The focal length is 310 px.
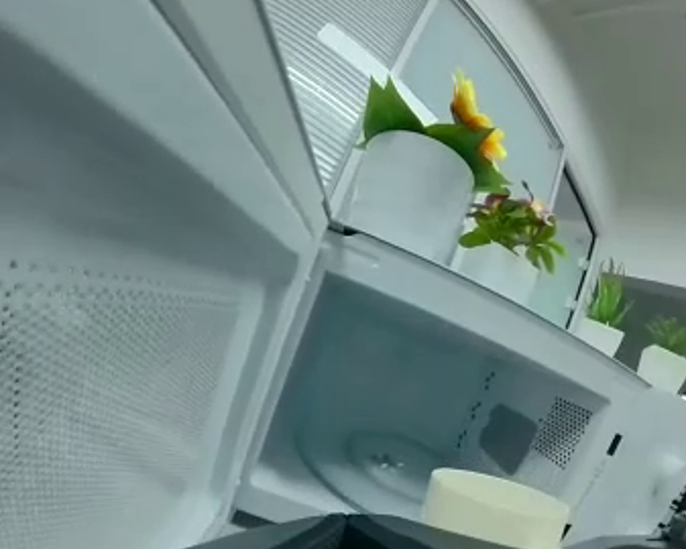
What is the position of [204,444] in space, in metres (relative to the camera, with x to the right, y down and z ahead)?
(-0.072, 0.083, 0.132)

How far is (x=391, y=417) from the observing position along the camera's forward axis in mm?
436

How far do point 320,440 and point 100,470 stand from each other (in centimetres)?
30.1

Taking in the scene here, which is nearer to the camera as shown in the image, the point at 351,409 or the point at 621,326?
the point at 621,326

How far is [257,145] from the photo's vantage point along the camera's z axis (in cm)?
8.1

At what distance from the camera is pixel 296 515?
189 mm

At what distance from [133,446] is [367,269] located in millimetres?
172

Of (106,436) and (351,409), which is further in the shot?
(351,409)

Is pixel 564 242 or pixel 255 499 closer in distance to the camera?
pixel 255 499

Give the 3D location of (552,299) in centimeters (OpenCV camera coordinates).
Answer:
(137.1, 10.0, 181.0)

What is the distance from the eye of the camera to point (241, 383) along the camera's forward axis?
155 millimetres

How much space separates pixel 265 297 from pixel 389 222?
0.456ft

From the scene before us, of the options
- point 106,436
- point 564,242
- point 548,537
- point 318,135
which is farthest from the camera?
point 564,242

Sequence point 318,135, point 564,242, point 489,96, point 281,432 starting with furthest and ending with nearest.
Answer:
1. point 564,242
2. point 489,96
3. point 318,135
4. point 281,432

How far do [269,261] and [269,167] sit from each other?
5.2 centimetres

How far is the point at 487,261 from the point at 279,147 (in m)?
0.274

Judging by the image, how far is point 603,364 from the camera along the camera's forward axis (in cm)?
21.0

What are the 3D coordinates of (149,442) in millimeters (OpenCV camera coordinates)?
(-68, 54, 85)

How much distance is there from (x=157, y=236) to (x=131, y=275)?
0.011 m

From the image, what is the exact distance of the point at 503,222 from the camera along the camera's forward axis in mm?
313

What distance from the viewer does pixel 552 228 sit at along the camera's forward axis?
0.995ft

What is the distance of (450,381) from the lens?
446 mm

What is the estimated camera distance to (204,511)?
136 mm
